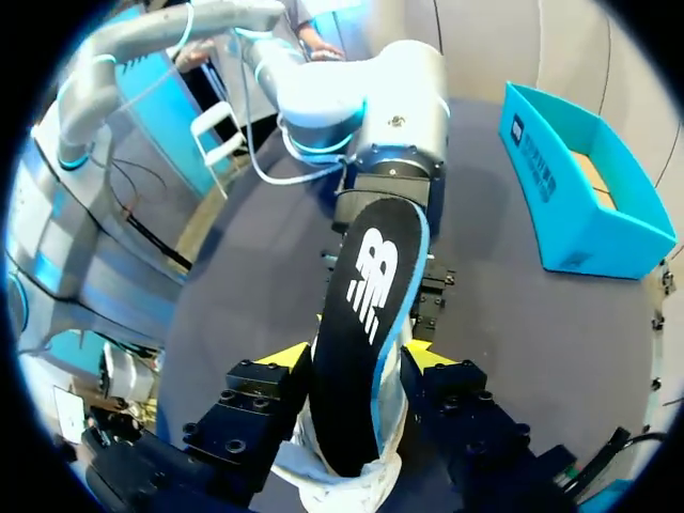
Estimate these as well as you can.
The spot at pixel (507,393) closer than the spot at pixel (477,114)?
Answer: Yes
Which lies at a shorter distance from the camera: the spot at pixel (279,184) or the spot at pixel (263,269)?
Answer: The spot at pixel (263,269)
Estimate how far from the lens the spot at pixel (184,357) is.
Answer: 0.296 m
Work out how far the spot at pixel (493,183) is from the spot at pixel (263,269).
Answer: 0.420 m
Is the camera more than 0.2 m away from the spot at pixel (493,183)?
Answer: Yes
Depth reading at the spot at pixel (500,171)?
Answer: 0.336 m
